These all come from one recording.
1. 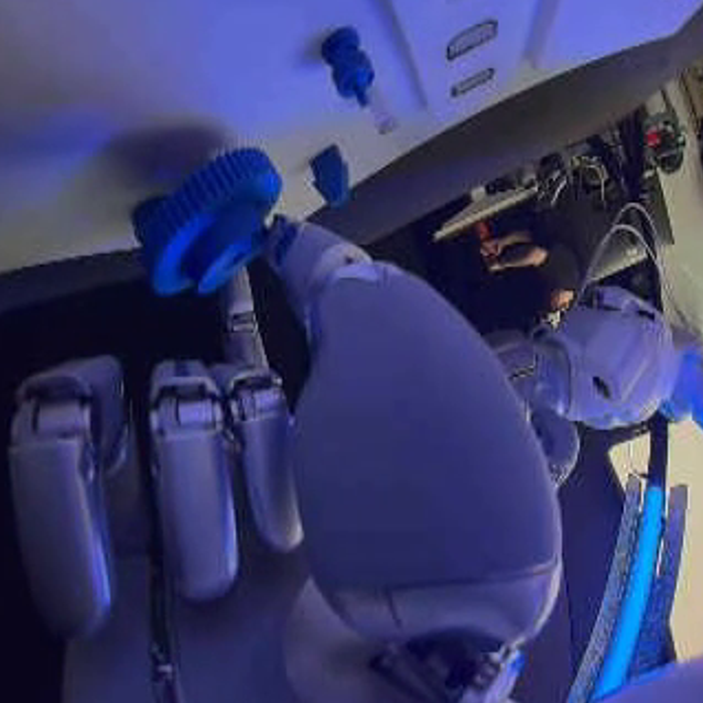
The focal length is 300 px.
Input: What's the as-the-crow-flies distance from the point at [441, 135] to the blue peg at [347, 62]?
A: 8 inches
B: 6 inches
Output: B
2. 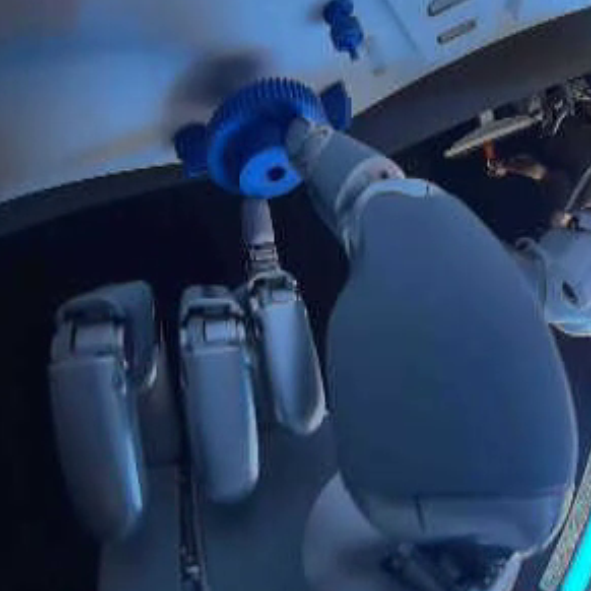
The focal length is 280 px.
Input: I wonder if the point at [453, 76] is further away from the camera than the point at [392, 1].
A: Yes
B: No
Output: A
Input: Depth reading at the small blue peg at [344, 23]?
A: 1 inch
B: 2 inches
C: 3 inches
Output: C
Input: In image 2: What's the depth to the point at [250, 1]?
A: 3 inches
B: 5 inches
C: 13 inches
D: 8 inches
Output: A
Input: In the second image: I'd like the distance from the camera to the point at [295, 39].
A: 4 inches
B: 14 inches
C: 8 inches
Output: A
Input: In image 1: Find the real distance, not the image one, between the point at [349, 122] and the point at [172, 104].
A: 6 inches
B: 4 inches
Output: B
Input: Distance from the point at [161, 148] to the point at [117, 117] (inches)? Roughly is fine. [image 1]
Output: 1 inch
